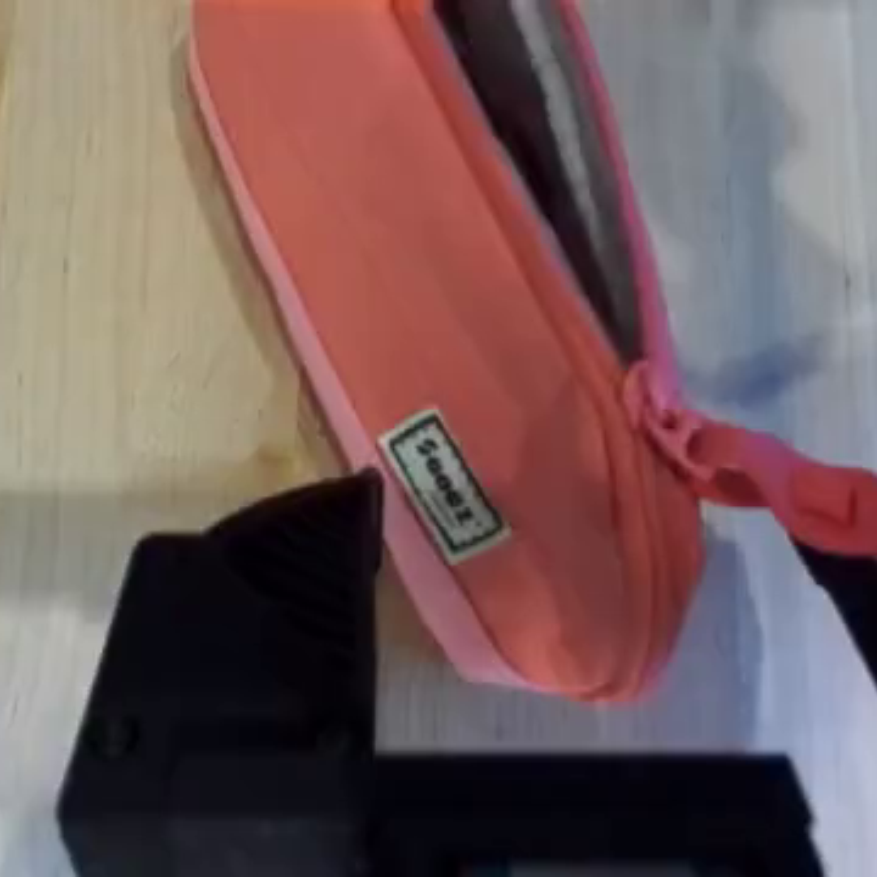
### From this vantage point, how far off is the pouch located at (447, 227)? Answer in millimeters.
205 mm

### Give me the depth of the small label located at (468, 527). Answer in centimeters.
20.9 cm

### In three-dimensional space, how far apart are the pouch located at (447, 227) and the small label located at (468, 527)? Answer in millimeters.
70 mm

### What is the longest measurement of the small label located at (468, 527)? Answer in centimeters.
3.5 cm

